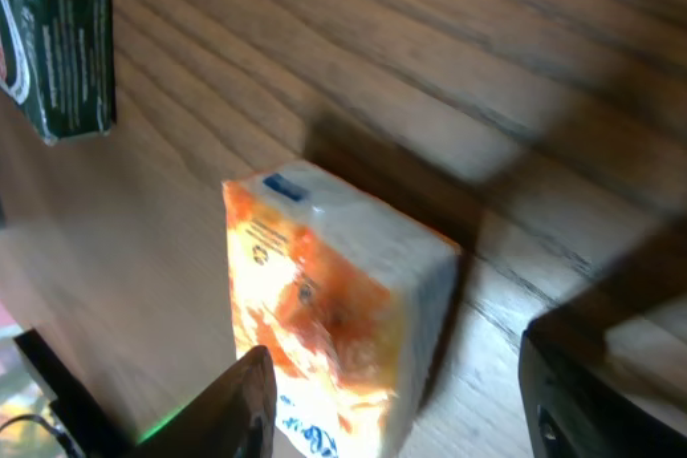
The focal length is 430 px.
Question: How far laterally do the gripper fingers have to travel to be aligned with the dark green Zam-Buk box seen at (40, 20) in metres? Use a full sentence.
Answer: The TCP must translate sideways to align with the dark green Zam-Buk box seen at (40, 20), by 0.107 metres to the left.

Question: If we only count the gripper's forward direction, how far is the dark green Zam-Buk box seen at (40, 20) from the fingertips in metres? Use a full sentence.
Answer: In the gripper's forward direction, the gap from the tips to the dark green Zam-Buk box seen at (40, 20) measures 0.073 metres.

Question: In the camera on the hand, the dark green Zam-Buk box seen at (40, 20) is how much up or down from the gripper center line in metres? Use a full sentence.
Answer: In the gripper's frame, the dark green Zam-Buk box seen at (40, 20) sits relative to its pointing line, up or down, at 0.072 metres up.

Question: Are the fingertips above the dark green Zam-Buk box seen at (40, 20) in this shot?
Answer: No.

